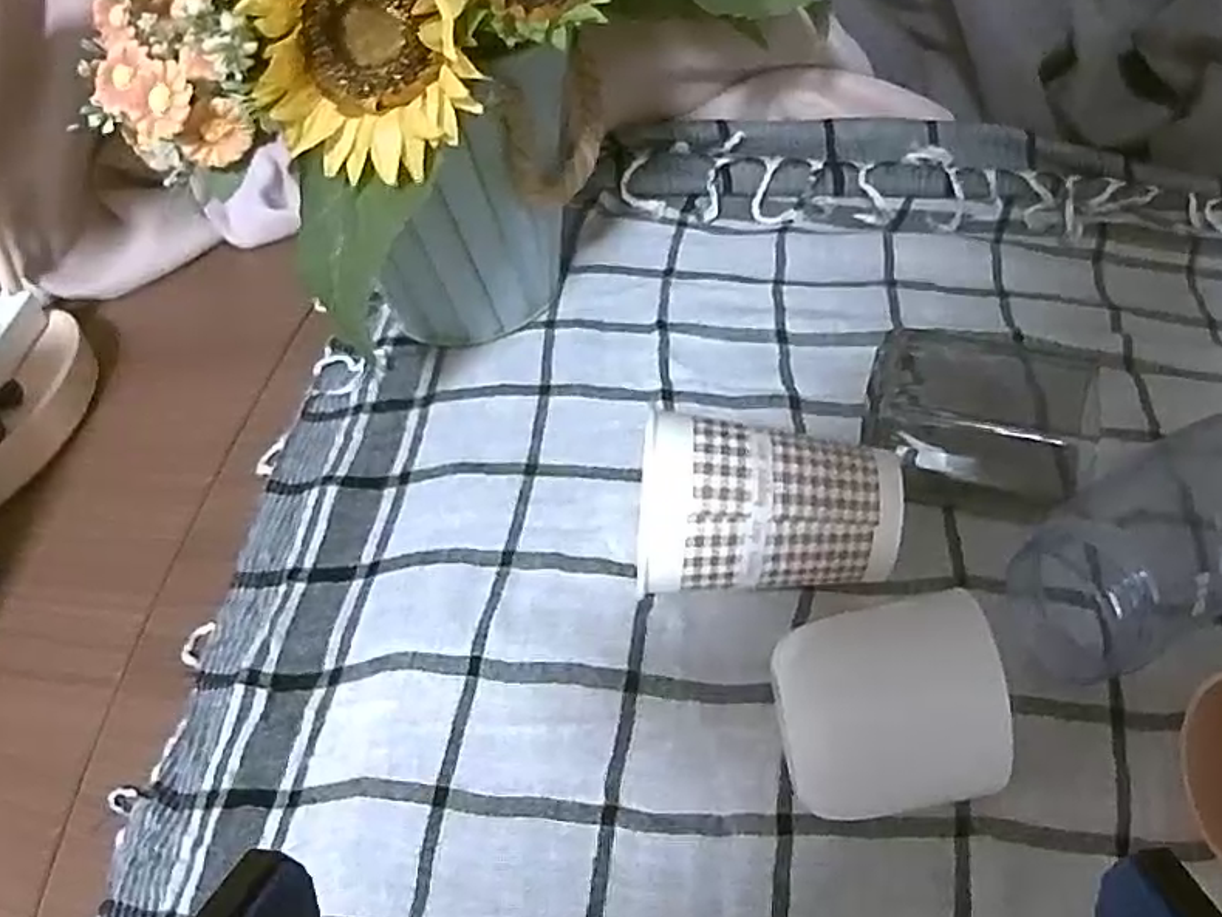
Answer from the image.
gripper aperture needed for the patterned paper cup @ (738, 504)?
I'd say 56mm.
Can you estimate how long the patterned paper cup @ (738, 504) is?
around 95mm
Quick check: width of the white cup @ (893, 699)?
I'd estimate 69mm.
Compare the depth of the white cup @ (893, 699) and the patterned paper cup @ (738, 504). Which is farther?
The patterned paper cup, it's more distant.
